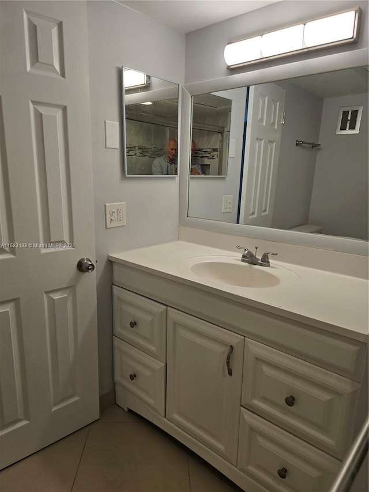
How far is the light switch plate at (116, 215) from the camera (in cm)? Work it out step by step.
Endpoints: (115, 202), (115, 227)
Actual size: about 12.6 cm
Apparent size = 227 - 202 = 25 px
Focal length: about 320 px
Distance = focal length * actual size / apparent size = 320 * 12.6 / 25 = 161.3 cm
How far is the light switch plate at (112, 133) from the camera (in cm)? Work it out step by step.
Endpoints: (111, 121), (112, 149)
Actual size: about 13.3 cm
Apparent size = sqrt((112 - 111)^2 + (149 - 121)^2) = 28 px
Distance = focal length * actual size / apparent size = 320 * 13.3 / 28 = 152.0 cm
